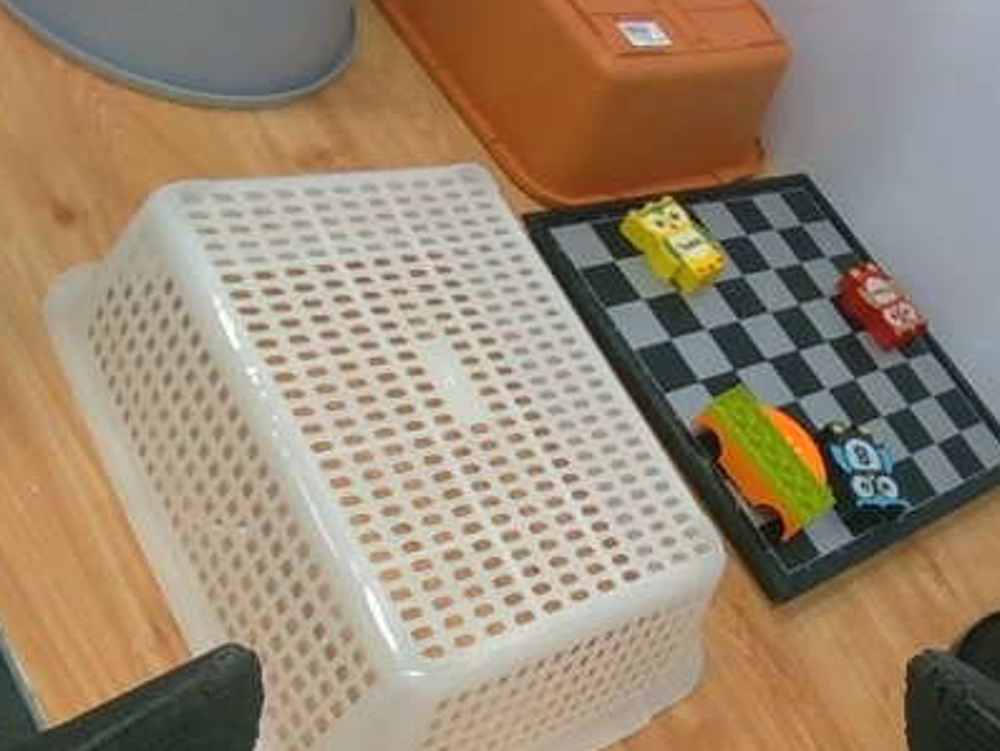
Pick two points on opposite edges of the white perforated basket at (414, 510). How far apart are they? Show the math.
Actual size ≈ 24.5 cm
Edges: (158, 580), (600, 359)
Size in the image = sqrt((600 - 158)^2 + (580 - 359)^2) = 494 px
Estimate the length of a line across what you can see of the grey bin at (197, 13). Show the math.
Actual size ≈ 20.0 cm
Edges: (18, 18), (353, 18)
Size in the image = 353 - 18 = 335 px
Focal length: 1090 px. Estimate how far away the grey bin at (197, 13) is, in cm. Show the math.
Distance = focal length * actual size / size in the image = 1090 * 20.0 / 335 = 65.1 cm
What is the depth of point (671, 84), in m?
0.771
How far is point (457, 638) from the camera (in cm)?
45.3
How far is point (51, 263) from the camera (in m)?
0.573
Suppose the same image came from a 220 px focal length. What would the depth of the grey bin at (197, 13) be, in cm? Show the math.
Distance = focal length * actual size / size in the image = 220 * 20.0 / 335 = 13.1 cm
